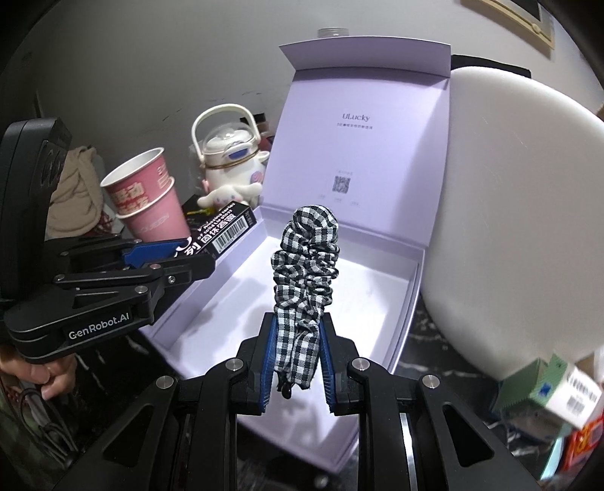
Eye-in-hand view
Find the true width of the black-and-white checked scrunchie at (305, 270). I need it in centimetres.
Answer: 2.8 centimetres
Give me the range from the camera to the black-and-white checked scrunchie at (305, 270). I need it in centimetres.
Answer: 11.8 centimetres
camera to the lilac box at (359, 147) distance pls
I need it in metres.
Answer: 0.242 metres
